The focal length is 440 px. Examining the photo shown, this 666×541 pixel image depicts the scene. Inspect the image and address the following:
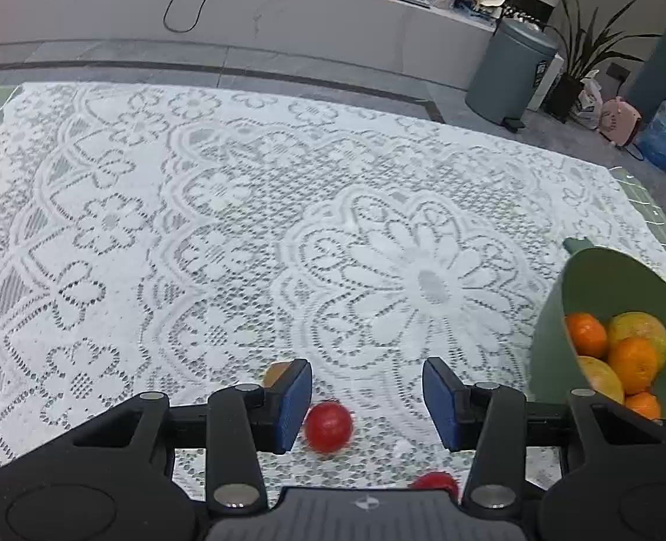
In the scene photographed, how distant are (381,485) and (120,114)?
439 millimetres

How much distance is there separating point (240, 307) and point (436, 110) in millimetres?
1462

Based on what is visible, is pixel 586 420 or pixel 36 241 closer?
pixel 586 420

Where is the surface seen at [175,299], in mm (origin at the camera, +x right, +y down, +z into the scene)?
(-112, 21, 297)

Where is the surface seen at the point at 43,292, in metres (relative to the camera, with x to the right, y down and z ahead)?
(-0.213, 0.016, 0.269)

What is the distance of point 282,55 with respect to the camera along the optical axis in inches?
60.96

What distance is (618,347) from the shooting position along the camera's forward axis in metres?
0.288

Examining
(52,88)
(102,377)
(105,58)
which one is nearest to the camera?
(102,377)

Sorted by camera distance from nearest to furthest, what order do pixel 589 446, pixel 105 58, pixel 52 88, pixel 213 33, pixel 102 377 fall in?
pixel 589 446
pixel 102 377
pixel 52 88
pixel 105 58
pixel 213 33

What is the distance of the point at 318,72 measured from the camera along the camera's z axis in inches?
59.56

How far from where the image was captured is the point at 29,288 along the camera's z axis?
26.7cm

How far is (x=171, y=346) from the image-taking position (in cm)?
27.5

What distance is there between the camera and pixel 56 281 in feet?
0.911

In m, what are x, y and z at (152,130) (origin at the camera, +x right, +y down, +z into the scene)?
(-0.191, -0.145, 0.414)

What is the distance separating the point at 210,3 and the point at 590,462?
171.7cm

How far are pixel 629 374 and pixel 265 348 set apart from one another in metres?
0.276

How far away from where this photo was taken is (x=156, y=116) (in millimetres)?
431

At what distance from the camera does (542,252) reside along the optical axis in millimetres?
438

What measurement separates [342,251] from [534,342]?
0.173 m

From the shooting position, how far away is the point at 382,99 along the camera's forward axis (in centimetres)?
149.3

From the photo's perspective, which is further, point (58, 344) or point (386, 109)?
point (386, 109)

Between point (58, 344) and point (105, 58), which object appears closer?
point (58, 344)

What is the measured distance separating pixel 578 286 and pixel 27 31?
1.984 metres
